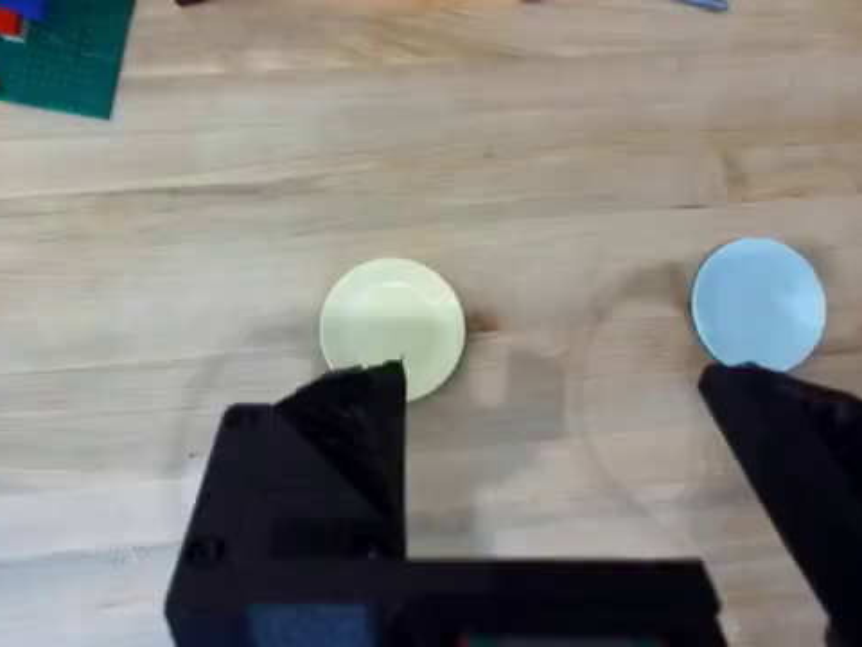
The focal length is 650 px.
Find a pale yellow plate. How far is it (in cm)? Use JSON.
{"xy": [394, 311], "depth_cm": 52.3}
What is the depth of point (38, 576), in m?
0.495
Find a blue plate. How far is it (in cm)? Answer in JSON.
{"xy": [756, 290], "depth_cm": 54.6}
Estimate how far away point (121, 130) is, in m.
0.524
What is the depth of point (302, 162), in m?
0.533
